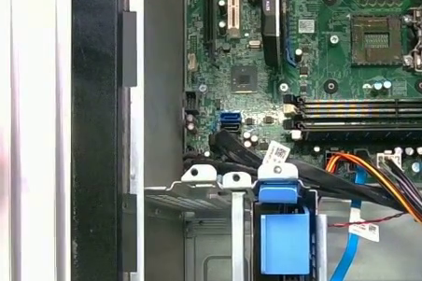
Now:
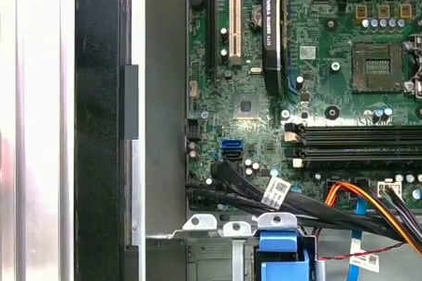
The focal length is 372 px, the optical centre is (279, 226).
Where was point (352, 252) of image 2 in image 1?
[351, 221]
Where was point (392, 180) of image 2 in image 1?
[391, 152]
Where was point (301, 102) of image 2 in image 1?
[299, 75]
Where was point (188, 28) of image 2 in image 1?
[186, 1]
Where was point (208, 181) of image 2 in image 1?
[206, 154]
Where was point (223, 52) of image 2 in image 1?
[221, 24]
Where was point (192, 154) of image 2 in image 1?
[190, 127]
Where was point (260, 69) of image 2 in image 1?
[258, 42]
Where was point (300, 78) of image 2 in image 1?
[298, 51]
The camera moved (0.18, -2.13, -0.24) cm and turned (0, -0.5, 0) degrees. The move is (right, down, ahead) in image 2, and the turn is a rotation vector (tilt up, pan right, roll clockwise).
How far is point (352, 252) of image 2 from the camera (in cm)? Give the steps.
Match in image 1: (351, 221)
Lens distortion: small
With the camera's turn undone = (351, 221) rotated by (0, 0.5, 0) degrees = (354, 221)
Disparity in y = 221 - 252 = -31 px
Pixels from centre = 221 - 226 = -5 px
Depth = (focal length · move down - pixels from centre · move ahead) / disparity = (372 · (-2.13) - (-5) · (-0.24)) / (-31) = (-792.36 - 1.2) / (-31) = -793.56 / (-31) = 25.6 cm
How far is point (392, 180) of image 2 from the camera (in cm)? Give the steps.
Match in image 1: (391, 152)
Lens distortion: small
With the camera's turn undone = (391, 152) rotated by (0, 0.5, 0) degrees = (395, 152)
Disparity in y = 152 - 180 = -28 px
Pixels from centre = 152 - 226 = -74 px
Depth = (focal length · move down - pixels from centre · move ahead) / disparity = (372 · (-2.13) - (-74) · (-0.24)) / (-28) = (-792.36 - 17.76) / (-28) = -810.12 / (-28) = 28.9 cm
